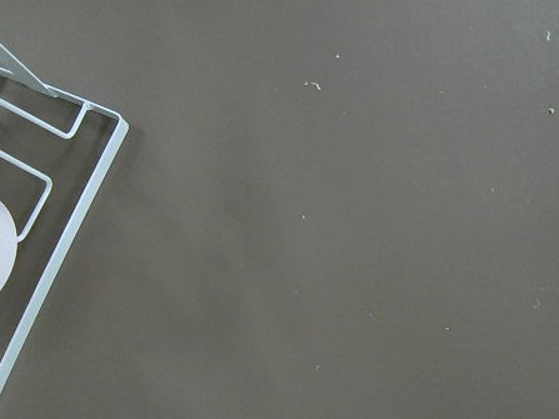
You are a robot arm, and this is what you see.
need distance the surface at (x=384, y=160) to the surface at (x=527, y=193)
[A] 17.7 centimeters
[B] 5.2 centimeters
[C] 32.7 centimeters
[D] 9.6 centimeters
D

Judging from the image, how far is the surface at (x=229, y=395) from the surface at (x=350, y=384)?
[A] 4.1 centimeters
[B] 13.6 centimeters
[C] 7.5 centimeters
[D] 24.6 centimeters
C

Range to the surface at (x=225, y=234)?
[A] 38.1 centimeters
[B] 74.9 centimeters
A

What's the range from the camera to the surface at (x=229, y=395)?
[A] 108.3 centimeters
[B] 35.6 centimeters
[C] 62.1 centimeters
B

So how far away from us is the surface at (x=350, y=384) in this picture?
[A] 35.2 centimeters
[B] 68.1 centimeters
A

